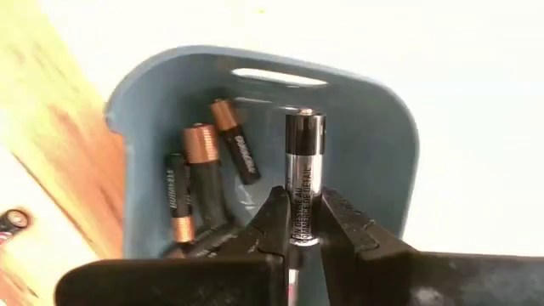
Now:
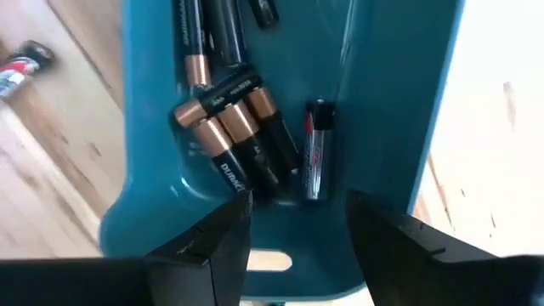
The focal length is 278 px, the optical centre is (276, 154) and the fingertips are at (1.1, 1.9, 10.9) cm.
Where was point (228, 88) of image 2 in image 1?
[211, 242]
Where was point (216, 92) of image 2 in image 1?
[199, 245]
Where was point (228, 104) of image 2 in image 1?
[210, 254]
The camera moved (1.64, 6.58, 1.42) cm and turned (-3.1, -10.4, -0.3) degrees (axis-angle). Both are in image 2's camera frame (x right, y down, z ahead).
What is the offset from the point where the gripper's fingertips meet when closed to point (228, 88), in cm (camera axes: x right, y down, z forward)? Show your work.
Same point in image 1: (211, 242)
Lens distortion: small
Corrected for the turn = (211, 242) rotated by (3.1, 10.4, 0.3) degrees = (263, 224)
Disparity in y = 224 - 88 = 136 px
Pixels from centre = 224 - 154 = 70 px
Depth = (focal length * move down - pixels from centre * move ahead) / disparity = (278 * 6.58 - 70 * 1.42) / 136 = (1829.24 - 99.4) / 136 = 1729.84 / 136 = 12.7 cm
Right of the camera = (x - centre x) * depth / focal length = (228 - 276) * 12.7 / 278 = -2.2 cm
Down from the camera = (y - centre y) * depth / focal length = (88 - 154) * 12.7 / 278 = -3.0 cm
From the fingertips = (right, down, depth) - fingertips = (-2.2, -3.0, 12.7) - (1.1, 1.9, 10.9) = (-3.3, -4.9, 1.8) cm
Between the fingers? no
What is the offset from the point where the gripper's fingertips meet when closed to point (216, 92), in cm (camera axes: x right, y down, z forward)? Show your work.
Same point in image 1: (199, 245)
Lens distortion: small
Corrected for the turn = (199, 245) rotated by (3.1, 10.4, 0.3) degrees = (252, 226)
Disparity in y = 226 - 92 = 134 px
Pixels from centre = 226 - 154 = 72 px
Depth = (focal length * move down - pixels from centre * move ahead) / disparity = (278 * 6.58 - 72 * 1.42) / 134 = (1829.24 - 102.24) / 134 = 1727 / 134 = 12.9 cm
Right of the camera = (x - centre x) * depth / focal length = (216 - 276) * 12.9 / 278 = -2.8 cm
Down from the camera = (y - centre y) * depth / focal length = (92 - 154) * 12.9 / 278 = -2.9 cm
From the fingertips = (right, down, depth) - fingertips = (-2.8, -2.9, 12.9) - (1.1, 1.9, 10.9) = (-3.9, -4.8, 2.0) cm
Between the fingers? no
